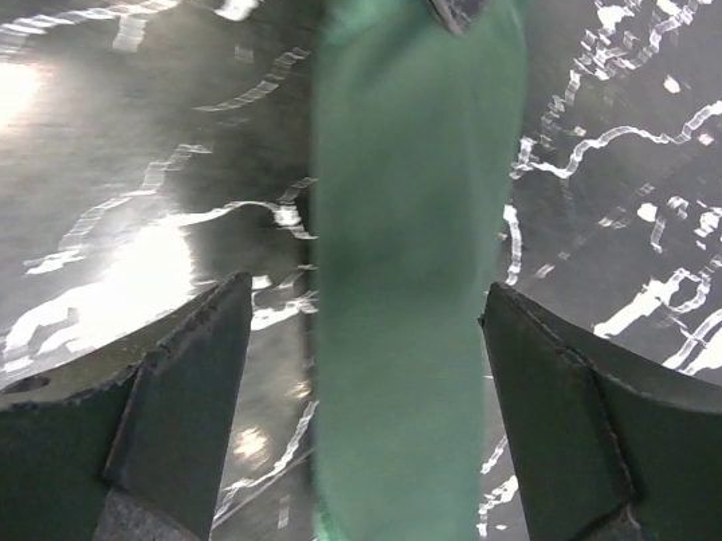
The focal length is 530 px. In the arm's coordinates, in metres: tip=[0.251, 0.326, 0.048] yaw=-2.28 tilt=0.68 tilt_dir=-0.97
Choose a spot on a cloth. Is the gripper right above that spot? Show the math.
Cloth: at (420, 104)
Where the gripper would land: (342, 258)
Offset right in the image ≈ 0.027 m
Offset up in the image ≈ 0.052 m
Image right, in the arm's axes = (cos(yaw), sin(yaw)) = (cos(-2.28), sin(-2.28)) = (-0.651, -0.759)
Image up, in the arm's axes = (-sin(yaw), cos(yaw)) = (0.759, -0.651)
Move = offset right · image right + offset up · image up = 0.027 · (-0.651, -0.759) + 0.052 · (0.759, -0.651) = (0.022, -0.054) m
Goal = tip + move = (0.251, 0.326) + (0.022, -0.054) = (0.273, 0.272) m
Length of the move = √(0.022² + (-0.054)²) = 0.058 m
Lined up (within 0.02 m)? 0.058 ≥ 0.02, so no
